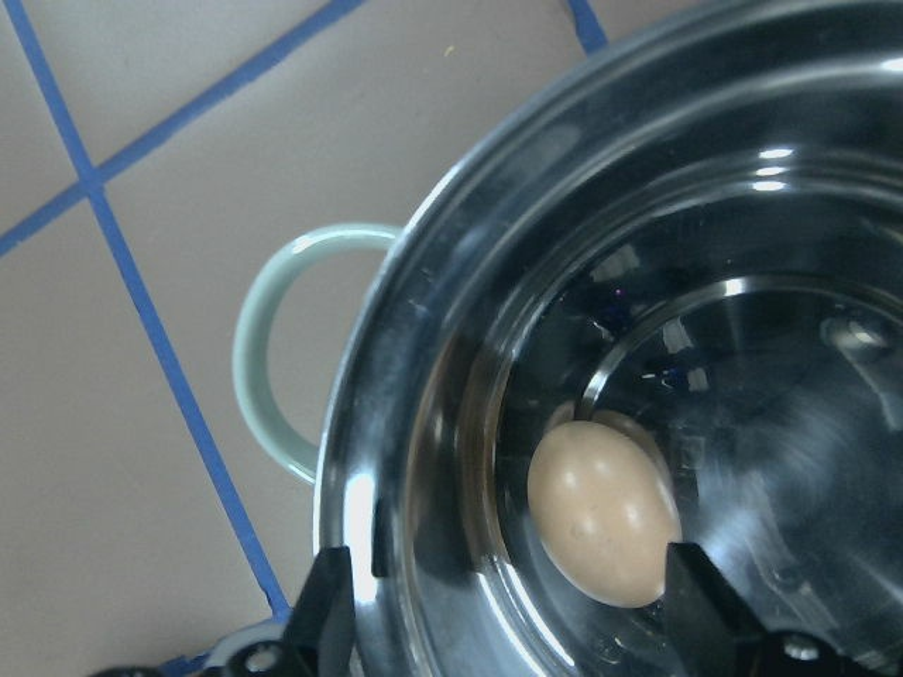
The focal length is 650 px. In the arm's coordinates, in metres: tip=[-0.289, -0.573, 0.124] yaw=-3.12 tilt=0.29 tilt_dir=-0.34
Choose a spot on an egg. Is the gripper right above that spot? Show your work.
Egg: at (603, 514)
Where the gripper would land: (538, 515)
Error right in the image ≈ 0.020 m
Error up in the image ≈ 0.002 m
Image right, in the arm's axes = (cos(yaw), sin(yaw)) = (cos(-3.12), sin(-3.12)) = (-1.000, -0.022)
Image up, in the arm's axes = (-sin(yaw), cos(yaw)) = (0.022, -1.000)
Move = error right · image right + error up · image up = 0.020 · (-1.000, -0.022) + 0.002 · (0.022, -1.000) = (-0.020, -0.002) m
New position = tip + move = (-0.289, -0.573) + (-0.020, -0.002) = (-0.309, -0.575) m
Length of the move = √((-0.020)² + (-0.002)²) = 0.02010 m
Lined up (within 0.02 m)? 0.02010 ≥ 0.02, so no
